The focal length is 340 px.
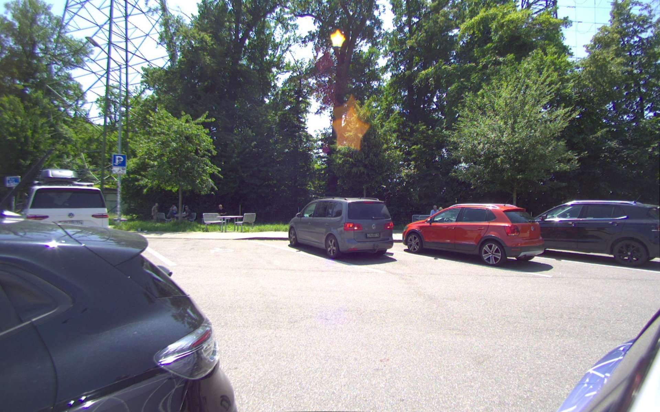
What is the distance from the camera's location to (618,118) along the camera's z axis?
21.2 m

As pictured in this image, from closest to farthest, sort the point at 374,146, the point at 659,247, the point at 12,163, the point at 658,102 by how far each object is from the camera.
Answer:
the point at 659,247 < the point at 374,146 < the point at 658,102 < the point at 12,163

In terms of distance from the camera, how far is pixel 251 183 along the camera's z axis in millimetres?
28436

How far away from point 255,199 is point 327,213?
762 inches

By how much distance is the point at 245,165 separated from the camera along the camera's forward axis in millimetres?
27132

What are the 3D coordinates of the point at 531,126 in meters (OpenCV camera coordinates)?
(10.20, -3.59, 16.93)

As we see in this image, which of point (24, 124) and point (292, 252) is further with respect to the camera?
point (24, 124)

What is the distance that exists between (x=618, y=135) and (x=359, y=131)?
15.8m

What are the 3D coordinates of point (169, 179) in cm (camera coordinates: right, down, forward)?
(-856, -121, 1873)

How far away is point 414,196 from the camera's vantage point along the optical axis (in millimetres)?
25495

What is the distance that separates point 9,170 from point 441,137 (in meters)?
33.0

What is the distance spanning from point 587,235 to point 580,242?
9.6 inches

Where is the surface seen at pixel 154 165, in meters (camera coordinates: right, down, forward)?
(-9.07, -1.88, 18.12)

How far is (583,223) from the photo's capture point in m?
9.15

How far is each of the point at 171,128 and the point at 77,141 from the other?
157ft

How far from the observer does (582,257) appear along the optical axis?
9.42 m

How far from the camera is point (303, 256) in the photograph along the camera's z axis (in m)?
9.22

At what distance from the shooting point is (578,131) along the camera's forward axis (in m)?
21.2

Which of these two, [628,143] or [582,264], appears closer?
[582,264]

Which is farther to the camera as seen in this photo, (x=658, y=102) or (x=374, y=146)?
(x=658, y=102)

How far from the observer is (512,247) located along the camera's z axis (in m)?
7.88

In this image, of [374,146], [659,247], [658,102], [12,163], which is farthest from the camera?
[12,163]

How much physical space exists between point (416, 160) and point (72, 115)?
170 feet
